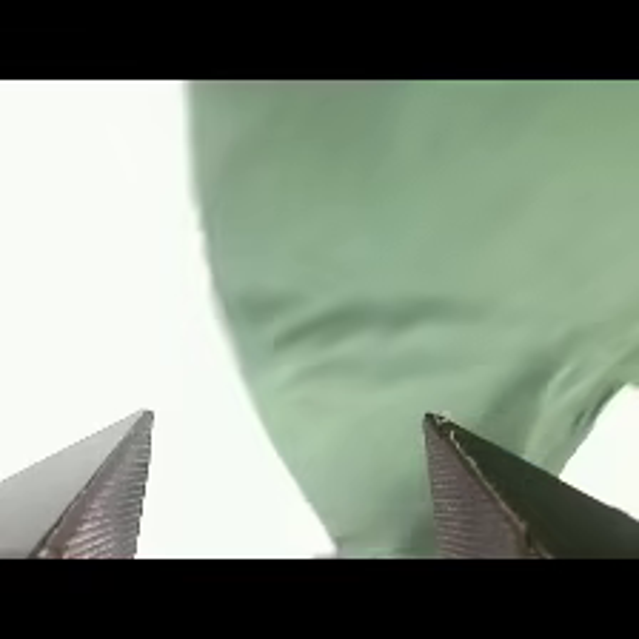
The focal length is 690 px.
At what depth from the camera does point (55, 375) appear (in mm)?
217

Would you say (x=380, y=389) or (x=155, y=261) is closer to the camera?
(x=155, y=261)

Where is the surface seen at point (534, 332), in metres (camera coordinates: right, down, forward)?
(0.101, 0.001, 0.293)

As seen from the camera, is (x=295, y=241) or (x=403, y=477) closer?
(x=295, y=241)

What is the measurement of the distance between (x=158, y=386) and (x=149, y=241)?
0.063 meters

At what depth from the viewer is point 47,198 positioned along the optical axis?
173 millimetres

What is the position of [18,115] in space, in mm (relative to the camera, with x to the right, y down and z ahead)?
(-64, -49, 157)

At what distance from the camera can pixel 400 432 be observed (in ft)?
1.029

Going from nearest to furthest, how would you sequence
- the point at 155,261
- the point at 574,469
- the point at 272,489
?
1. the point at 155,261
2. the point at 272,489
3. the point at 574,469

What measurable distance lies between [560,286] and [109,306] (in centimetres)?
17.8

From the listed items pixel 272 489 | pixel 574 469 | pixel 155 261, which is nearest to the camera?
pixel 155 261

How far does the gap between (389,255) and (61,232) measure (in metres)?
0.105

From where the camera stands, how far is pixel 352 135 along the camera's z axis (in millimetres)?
191

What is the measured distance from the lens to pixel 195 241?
19.8cm

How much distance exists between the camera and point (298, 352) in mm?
248

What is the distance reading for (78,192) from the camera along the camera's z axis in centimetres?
17.5

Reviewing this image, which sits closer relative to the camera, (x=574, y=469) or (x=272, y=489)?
(x=272, y=489)

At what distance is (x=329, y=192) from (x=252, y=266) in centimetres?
3.3

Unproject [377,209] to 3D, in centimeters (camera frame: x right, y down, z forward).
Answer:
(2.5, -3.8, 21.4)

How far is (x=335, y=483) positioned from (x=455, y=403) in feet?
0.226

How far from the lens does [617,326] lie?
313 mm

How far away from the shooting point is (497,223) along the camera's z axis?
0.238 m

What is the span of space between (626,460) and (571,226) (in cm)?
23.9
